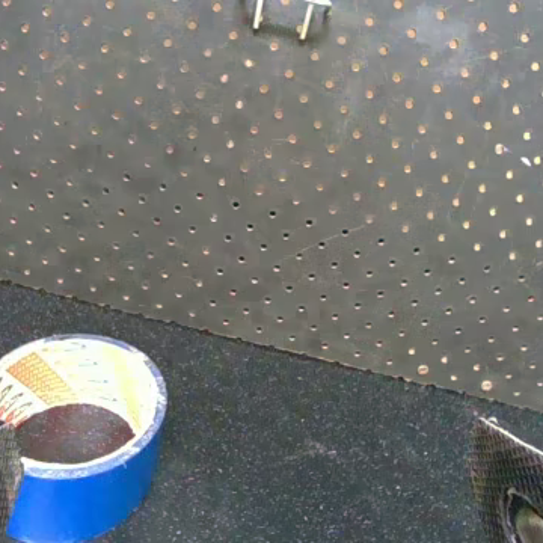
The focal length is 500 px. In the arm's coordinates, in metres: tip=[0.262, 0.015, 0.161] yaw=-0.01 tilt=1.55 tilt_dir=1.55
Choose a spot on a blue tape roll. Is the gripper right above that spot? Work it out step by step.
Blue tape roll: at (68, 430)
Spot straight below the gripper: below the picture
Offset right in the picture: about -0.068 m
Offset up in the picture: about 0.123 m
Picture right, in the arm's axes = (cos(yaw), sin(yaw)) = (cos(-0.01), sin(-0.01)) = (1.000, -0.010)
Picture up, in the arm's axes = (-sin(yaw), cos(yaw)) = (0.010, 1.000)
Move = offset right * picture right + offset up * picture up = -0.068 * (1.000, -0.010) + 0.123 * (0.010, 1.000) = (-0.067, 0.124) m
New position = tip + move = (0.262, 0.015) + (-0.067, 0.124) = (0.195, 0.139) m
Distance to move = sqrt((-0.067)^2 + 0.124^2) = 0.141 m
Lined up (within 0.02 m)? 0.141 >= 0.02, so no
